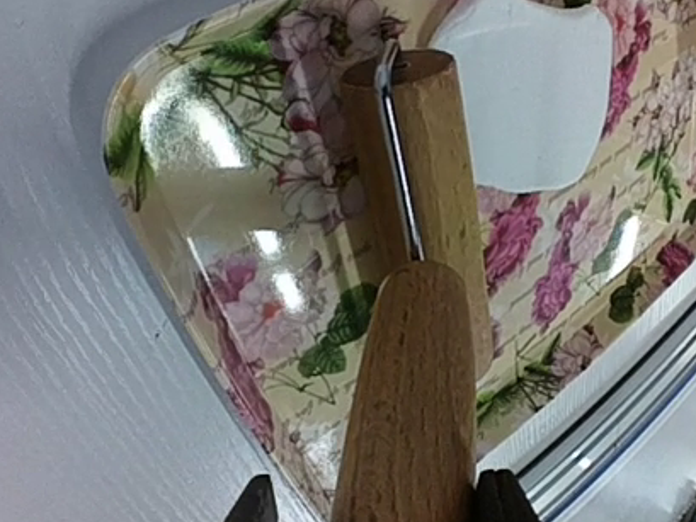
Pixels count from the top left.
Estimate the distance from the camera to point column 70, row 320. Measure in inches.

about 5.5 inches

Not the pixel distance, the real one: how far is point column 649, row 288 from point column 565, row 349 (inches)?

about 2.6 inches

Calculate the distance from point column 603, row 123 to the rolling pin at column 421, row 201. Measure in inches.

about 5.0 inches

